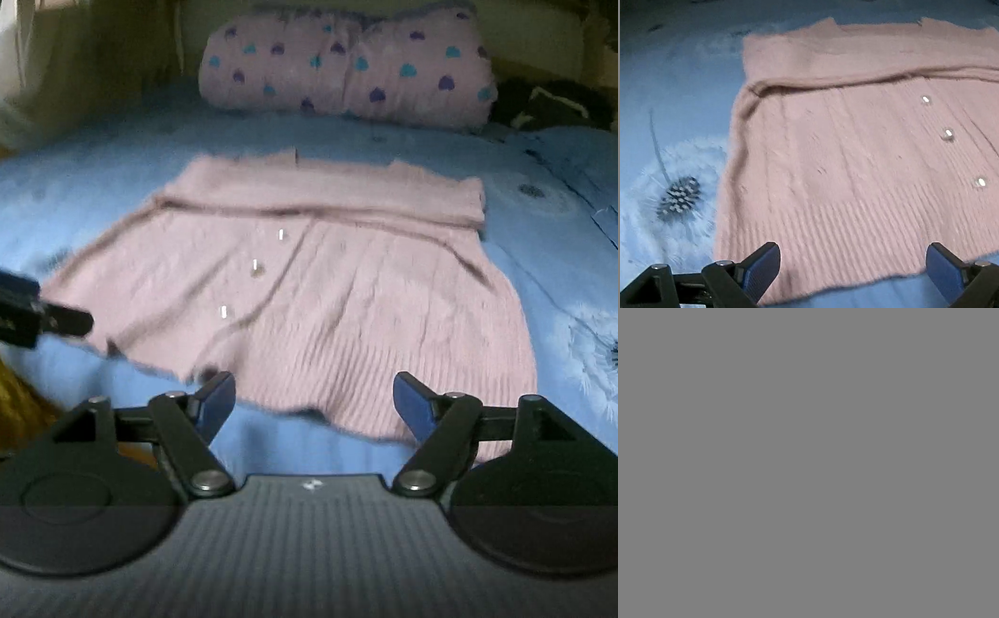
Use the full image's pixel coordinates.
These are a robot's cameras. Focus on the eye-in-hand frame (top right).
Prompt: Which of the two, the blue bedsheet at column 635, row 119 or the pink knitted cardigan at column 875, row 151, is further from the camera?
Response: The more distant is the blue bedsheet.

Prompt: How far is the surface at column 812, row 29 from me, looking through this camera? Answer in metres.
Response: Roughly 0.501 metres.

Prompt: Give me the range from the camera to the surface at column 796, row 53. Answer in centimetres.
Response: 38.2 centimetres.

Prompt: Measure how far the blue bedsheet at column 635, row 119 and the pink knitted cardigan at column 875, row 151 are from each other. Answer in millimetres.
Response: Around 339 millimetres, point to point.

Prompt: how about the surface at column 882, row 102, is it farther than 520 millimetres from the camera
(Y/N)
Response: N

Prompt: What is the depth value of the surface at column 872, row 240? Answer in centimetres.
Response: Roughly 19.6 centimetres from the viewpoint.

